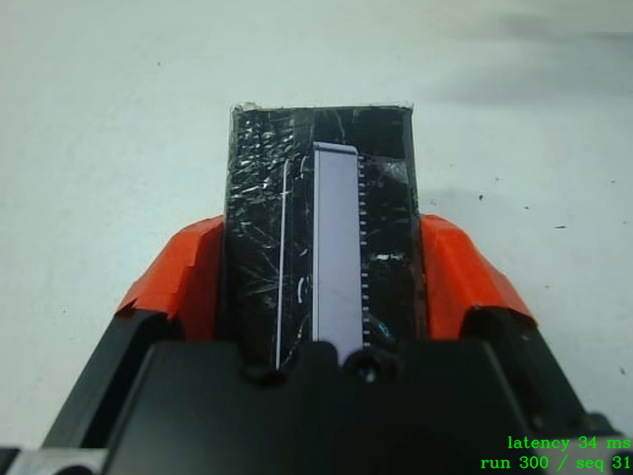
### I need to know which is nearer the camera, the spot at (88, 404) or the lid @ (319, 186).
The spot at (88, 404) sits closer.

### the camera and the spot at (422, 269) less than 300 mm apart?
Yes.

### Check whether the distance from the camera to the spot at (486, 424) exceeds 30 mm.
Yes.

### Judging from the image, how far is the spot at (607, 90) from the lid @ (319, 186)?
They're about 176 mm apart.

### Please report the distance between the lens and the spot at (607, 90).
The spot at (607, 90) sits about 190 mm away.

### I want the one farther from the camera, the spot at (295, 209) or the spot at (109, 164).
The spot at (109, 164) is further away.

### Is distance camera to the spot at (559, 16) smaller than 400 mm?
Yes.

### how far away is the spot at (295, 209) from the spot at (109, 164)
About 122 mm.

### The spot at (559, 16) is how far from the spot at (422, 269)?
Roughly 229 mm.

